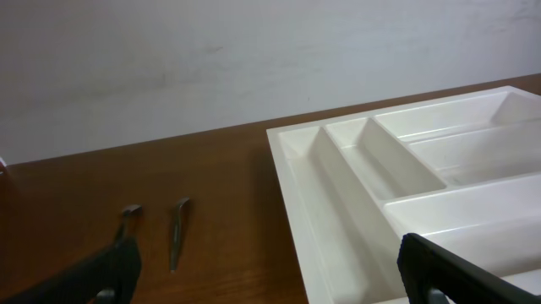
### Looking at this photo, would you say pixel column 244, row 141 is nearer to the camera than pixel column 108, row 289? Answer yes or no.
no

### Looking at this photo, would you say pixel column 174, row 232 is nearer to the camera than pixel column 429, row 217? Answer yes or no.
no

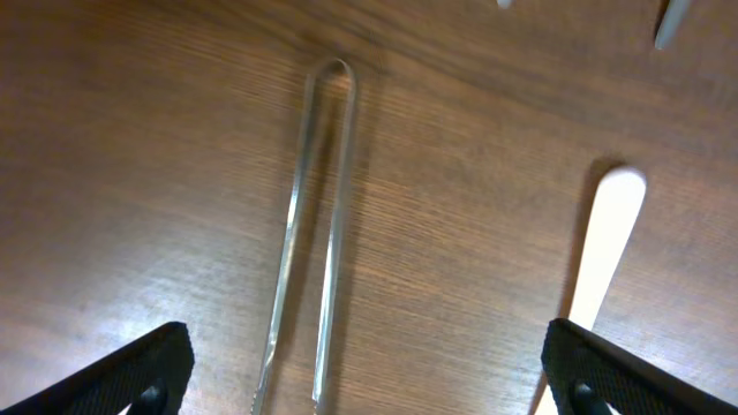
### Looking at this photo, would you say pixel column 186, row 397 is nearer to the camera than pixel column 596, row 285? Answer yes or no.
no

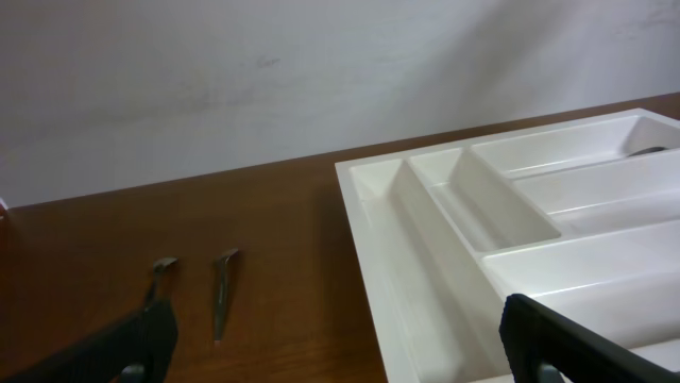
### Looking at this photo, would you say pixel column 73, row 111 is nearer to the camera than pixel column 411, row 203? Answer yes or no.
no

